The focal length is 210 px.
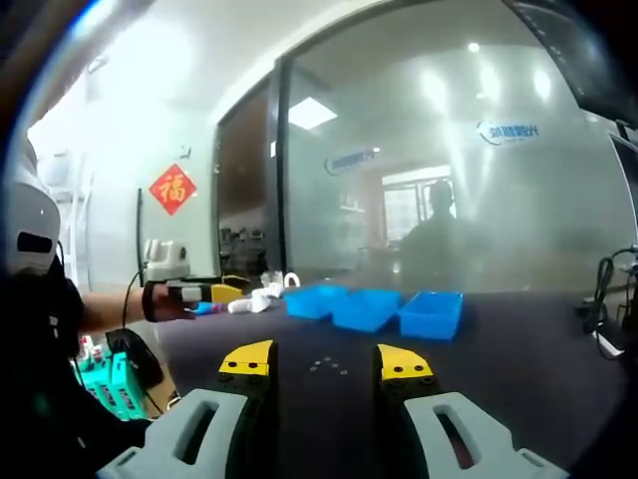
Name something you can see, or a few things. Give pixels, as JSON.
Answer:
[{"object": "black cable", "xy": [601, 309]}]

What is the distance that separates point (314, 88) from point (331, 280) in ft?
3.259

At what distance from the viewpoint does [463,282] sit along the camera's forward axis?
589 millimetres

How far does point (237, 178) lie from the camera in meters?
1.467

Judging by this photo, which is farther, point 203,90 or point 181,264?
point 203,90

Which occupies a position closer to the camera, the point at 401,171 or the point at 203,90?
the point at 401,171

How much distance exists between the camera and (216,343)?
1.195 ft

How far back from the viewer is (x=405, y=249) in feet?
2.324

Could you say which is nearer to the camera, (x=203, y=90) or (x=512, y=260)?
(x=512, y=260)

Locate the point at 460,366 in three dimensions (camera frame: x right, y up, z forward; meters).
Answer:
(0.189, -0.176, 0.231)

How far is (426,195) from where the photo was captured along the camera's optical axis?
64.6 cm

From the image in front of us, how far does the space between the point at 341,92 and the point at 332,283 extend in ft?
2.935

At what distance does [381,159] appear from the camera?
0.732 metres

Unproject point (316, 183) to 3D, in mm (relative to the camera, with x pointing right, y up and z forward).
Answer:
(-64, 286, 928)

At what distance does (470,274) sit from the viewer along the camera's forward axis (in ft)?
1.880

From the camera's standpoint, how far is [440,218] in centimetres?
62.5

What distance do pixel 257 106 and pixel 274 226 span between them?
40.53 inches

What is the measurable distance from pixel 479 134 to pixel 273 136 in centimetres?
100.1
